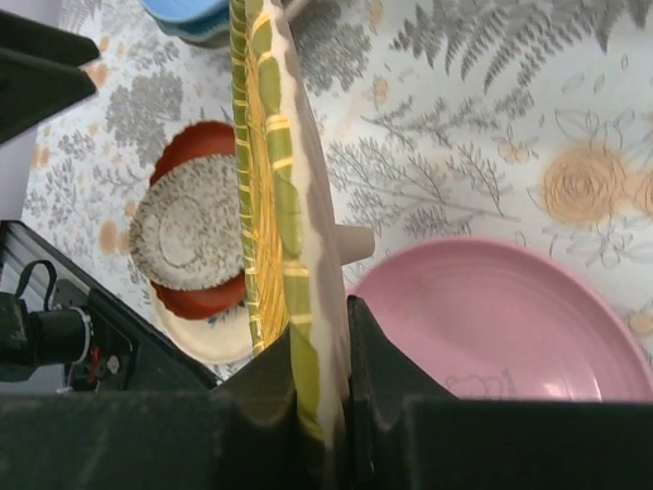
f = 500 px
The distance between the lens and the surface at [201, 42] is 0.374 m.
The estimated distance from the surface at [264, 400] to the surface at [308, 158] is 0.037 m.
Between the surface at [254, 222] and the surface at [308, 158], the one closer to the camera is the surface at [308, 158].
